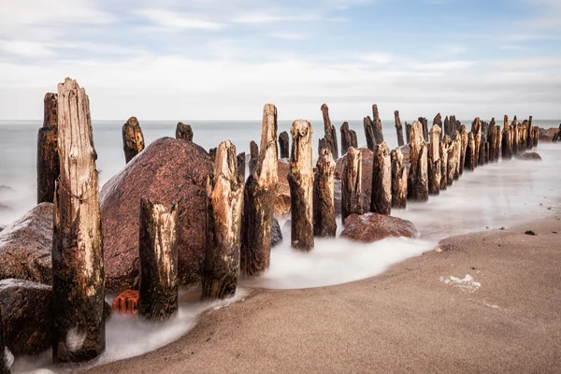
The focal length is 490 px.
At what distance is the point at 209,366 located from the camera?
125 inches

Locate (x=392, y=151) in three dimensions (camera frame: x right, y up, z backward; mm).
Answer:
(1933, 607, -8422)

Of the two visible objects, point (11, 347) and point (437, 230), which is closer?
point (11, 347)

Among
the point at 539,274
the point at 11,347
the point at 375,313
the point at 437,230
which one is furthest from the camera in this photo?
the point at 437,230

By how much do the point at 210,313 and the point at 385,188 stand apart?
14.7ft

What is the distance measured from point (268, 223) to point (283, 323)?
1.47 meters

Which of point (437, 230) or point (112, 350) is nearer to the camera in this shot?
point (112, 350)

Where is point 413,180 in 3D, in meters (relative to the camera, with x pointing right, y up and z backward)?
(2.70, 0.12, -9.88)

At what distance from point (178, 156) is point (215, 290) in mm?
1689

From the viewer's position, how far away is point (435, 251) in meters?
6.14

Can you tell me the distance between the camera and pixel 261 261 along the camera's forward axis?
5.11 m

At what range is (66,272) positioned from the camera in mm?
3322

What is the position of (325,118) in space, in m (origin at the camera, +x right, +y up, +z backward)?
(1.70, 2.57, -18.22)

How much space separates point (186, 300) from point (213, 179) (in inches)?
45.6

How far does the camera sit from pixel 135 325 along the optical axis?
12.8ft

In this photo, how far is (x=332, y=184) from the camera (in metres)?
6.30

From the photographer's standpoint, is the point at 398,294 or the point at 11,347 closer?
the point at 11,347

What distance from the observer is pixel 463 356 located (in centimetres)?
322

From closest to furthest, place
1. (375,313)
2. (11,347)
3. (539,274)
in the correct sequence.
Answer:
(11,347)
(375,313)
(539,274)

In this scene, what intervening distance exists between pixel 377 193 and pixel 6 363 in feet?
19.4

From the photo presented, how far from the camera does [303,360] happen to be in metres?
3.21

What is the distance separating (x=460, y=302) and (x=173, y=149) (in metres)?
3.31

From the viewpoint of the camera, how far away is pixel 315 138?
49.2 meters
